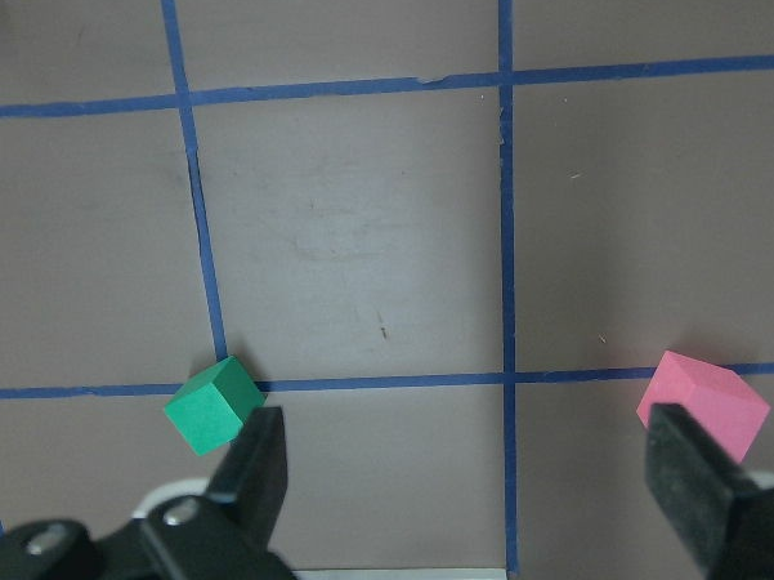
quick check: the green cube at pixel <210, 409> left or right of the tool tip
Left.
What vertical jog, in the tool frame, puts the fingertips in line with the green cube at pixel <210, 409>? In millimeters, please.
127 mm down.
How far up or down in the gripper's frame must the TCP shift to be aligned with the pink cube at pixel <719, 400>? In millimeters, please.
110 mm down.
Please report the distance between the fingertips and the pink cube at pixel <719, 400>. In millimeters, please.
Roughly 342 mm.
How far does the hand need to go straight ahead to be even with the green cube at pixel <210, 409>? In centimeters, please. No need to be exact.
Roughly 27 cm.
